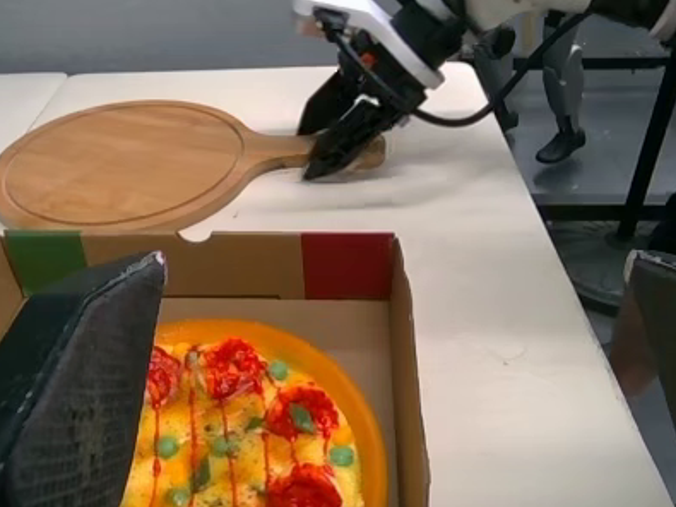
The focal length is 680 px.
Question: Next: the point at x=141, y=158 or the pizza at pixel x=238, y=482, which is closer to the camera?
Answer: The closer one is the pizza at pixel x=238, y=482.

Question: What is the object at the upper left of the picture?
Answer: It is a round wooden board with a handle, like a pizza peel.

Question: If you measured straight from the peel at pixel x=130, y=156 to the point at x=141, y=158 with a ruler, what would you get? Give it in m. A rough figure will do.
Answer: Straight line: 0.01 m.

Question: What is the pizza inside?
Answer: An open cardboard box

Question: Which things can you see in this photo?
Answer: A pizza, a cardboard box, a wooden board, a white table, a robot arm and gripper fingers

